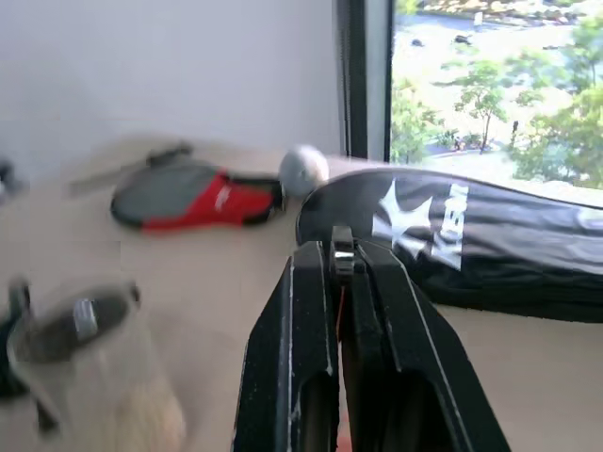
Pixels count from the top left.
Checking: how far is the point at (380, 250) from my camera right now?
0.086 m.

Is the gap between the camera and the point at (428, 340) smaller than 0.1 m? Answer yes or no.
Yes.

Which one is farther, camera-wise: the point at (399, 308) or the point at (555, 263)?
The point at (555, 263).

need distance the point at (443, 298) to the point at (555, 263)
0.098 m.

